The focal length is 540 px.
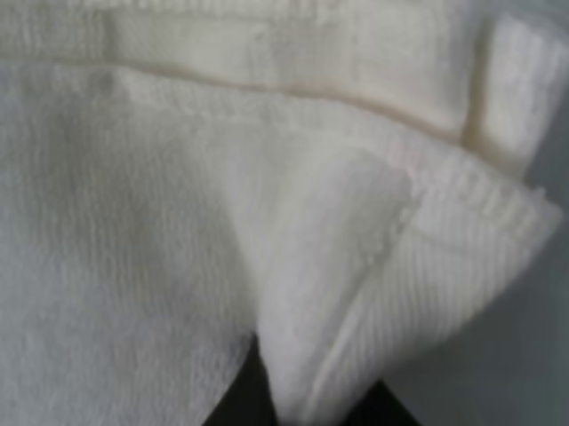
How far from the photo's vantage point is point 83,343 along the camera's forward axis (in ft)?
0.368

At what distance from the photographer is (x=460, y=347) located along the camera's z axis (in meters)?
0.116

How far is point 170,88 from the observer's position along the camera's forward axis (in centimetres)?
10.5

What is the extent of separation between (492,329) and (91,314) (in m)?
0.083

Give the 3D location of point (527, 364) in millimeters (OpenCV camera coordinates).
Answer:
(52, 32, 117)

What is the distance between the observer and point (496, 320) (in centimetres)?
11.3

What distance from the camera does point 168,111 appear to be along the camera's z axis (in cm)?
10.6

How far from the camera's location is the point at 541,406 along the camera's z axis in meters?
0.121

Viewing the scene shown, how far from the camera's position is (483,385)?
0.119 metres

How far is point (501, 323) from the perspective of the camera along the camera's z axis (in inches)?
4.47

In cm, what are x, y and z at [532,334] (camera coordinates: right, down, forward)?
(5.1, 2.5, 11.5)

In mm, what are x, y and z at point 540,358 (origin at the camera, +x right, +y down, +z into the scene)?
(54, 31, 117)

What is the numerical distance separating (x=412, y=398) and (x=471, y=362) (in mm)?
16

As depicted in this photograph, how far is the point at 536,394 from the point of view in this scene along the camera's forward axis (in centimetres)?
12.0
